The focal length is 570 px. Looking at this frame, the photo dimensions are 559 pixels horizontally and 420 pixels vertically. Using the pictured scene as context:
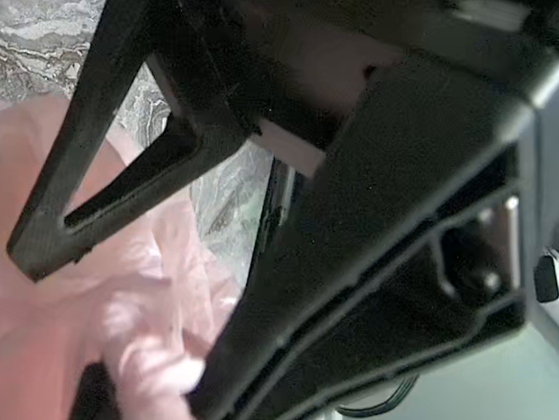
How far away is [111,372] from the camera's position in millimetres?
91

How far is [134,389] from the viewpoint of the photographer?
0.090m

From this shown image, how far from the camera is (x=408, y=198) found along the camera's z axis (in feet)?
0.345

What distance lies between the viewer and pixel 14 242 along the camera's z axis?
0.516 feet

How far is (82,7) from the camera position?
40.0 cm

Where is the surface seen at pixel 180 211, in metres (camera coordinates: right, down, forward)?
(-0.032, 0.000, 0.187)

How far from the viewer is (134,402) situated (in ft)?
0.285

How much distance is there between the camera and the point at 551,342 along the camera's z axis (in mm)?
845

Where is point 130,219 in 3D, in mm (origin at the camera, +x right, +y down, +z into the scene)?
(-44, 3, 167)

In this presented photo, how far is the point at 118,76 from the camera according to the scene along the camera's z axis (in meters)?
0.146

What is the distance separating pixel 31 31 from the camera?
356 mm
